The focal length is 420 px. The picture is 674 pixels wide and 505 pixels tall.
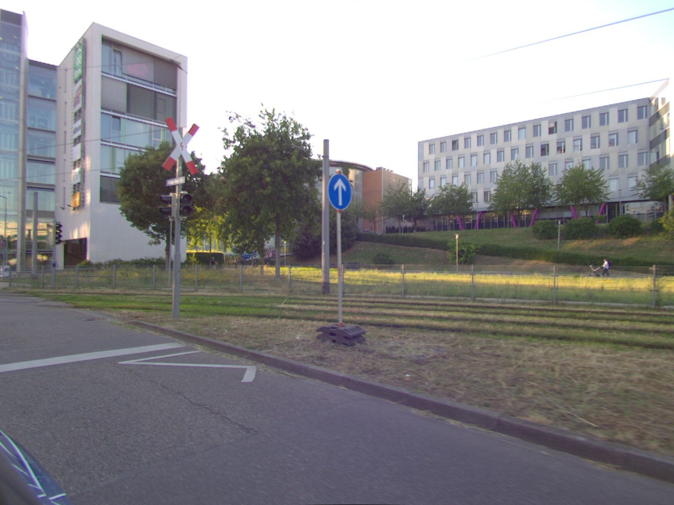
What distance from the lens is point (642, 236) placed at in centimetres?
4708

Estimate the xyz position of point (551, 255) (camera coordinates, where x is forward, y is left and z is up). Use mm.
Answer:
(46687, -24422, -325)

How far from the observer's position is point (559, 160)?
73.7 metres

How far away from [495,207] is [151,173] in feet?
171

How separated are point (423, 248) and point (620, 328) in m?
54.8

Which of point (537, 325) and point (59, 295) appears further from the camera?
point (59, 295)

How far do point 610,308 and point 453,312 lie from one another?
474cm

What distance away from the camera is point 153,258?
153 ft

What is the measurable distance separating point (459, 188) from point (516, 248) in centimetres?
2350

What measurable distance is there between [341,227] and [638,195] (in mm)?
48615

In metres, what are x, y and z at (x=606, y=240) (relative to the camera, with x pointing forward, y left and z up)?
(48.79, -32.22, 1.40)

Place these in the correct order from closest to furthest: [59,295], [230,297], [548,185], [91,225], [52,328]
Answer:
[52,328], [230,297], [59,295], [91,225], [548,185]

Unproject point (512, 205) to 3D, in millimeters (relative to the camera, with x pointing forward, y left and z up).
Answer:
(63349, -26929, 6990)

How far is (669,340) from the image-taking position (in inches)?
263

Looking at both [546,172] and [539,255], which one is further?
[546,172]

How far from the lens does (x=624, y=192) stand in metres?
67.3

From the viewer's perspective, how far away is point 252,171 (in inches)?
866

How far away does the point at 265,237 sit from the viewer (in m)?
33.7

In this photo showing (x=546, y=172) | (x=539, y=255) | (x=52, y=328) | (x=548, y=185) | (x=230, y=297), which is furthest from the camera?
(x=546, y=172)

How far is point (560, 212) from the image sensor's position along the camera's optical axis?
7449 centimetres

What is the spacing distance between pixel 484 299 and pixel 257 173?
13.7 metres

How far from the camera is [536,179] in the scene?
221 feet

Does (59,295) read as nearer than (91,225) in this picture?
Yes
